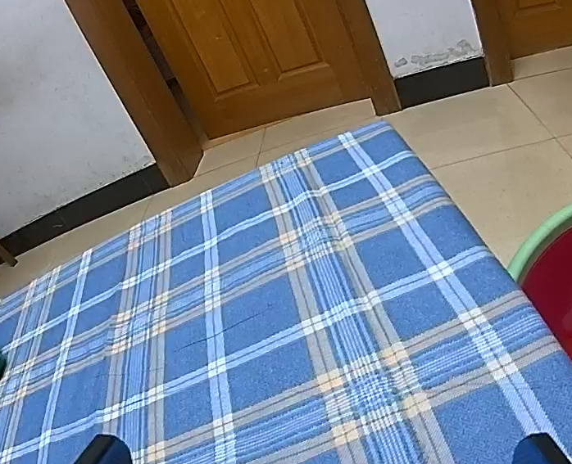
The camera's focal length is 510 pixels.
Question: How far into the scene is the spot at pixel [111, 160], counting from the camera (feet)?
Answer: Approximately 6.7 ft.

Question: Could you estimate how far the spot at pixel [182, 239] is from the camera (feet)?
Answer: The spot at pixel [182, 239] sits about 1.5 ft away.

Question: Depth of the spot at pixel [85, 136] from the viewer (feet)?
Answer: About 6.5 ft from the camera.

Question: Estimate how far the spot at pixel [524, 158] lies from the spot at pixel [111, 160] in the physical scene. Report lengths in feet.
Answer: I'd say 5.3 ft.

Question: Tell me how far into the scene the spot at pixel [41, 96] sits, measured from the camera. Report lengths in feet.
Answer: Maybe 6.1 ft.

